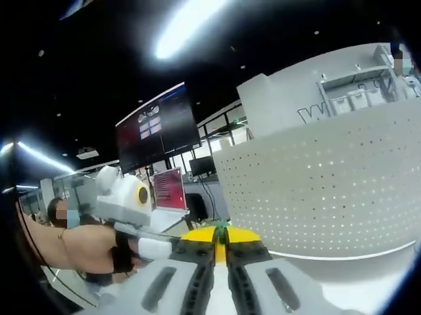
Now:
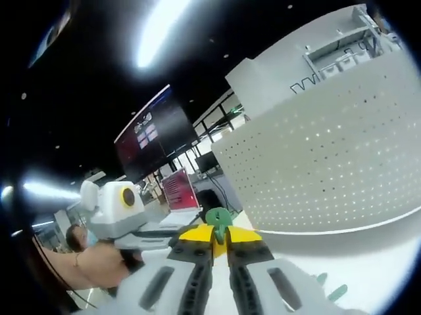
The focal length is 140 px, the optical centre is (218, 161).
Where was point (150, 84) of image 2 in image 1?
[165, 77]
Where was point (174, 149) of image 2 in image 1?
[174, 148]
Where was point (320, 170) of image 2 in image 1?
[314, 199]
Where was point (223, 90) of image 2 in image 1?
[232, 100]
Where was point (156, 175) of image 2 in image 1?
[147, 168]
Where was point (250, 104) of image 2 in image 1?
[255, 119]
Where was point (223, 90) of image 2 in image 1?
[232, 99]
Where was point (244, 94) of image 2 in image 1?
[251, 108]
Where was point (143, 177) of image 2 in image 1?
[136, 167]
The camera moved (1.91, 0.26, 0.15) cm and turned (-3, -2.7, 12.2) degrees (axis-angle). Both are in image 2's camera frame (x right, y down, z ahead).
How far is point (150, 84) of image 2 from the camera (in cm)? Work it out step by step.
Same point in image 1: (165, 77)
Lens distortion: too large to triangulate
Depth by eye ~ 203.5 cm
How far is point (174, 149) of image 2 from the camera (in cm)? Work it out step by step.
Same point in image 1: (174, 148)
Lens distortion: small
Without the rotation = (174, 148) rotated by (3, 2.7, -12.2) degrees = (178, 150)
Disparity in x = 178 - 174 = 4 px, too small to triangulate
Depth by eye ~ 65.5 cm
